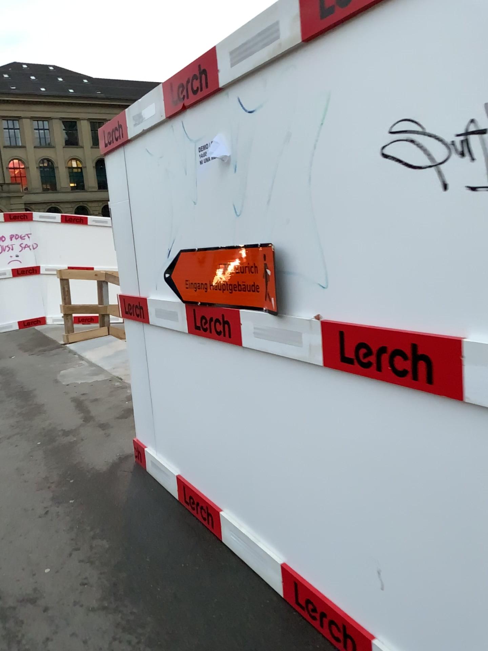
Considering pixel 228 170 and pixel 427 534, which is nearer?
pixel 427 534

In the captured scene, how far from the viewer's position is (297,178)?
1686 millimetres

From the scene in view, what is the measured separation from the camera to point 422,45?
4.01 ft

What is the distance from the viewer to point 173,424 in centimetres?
296

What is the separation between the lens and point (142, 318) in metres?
3.07

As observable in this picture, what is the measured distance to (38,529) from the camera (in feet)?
9.12

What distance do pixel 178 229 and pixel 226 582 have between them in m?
1.57

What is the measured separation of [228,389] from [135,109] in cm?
147

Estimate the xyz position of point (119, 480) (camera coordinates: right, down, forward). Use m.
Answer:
(-0.75, 0.98, 3.27)

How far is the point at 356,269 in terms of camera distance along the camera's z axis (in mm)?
1527

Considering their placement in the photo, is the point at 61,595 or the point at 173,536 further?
the point at 173,536

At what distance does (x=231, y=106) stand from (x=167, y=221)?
34.2 inches

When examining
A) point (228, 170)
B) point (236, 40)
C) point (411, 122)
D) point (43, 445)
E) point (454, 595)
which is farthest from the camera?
point (43, 445)

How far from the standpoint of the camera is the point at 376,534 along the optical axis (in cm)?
161

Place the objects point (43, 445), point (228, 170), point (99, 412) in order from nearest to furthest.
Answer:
point (228, 170)
point (43, 445)
point (99, 412)

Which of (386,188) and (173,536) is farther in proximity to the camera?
(173,536)

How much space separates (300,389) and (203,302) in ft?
2.22

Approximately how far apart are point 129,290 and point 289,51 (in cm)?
180

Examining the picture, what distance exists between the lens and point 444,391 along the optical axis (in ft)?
4.24

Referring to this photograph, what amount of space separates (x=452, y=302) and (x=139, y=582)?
1759 millimetres

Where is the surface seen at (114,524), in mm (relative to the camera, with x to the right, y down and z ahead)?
(-659, 1053, 2764)

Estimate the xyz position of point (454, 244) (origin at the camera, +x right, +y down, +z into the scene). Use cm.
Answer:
(48, -17, 123)

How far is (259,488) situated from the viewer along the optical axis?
7.28 ft
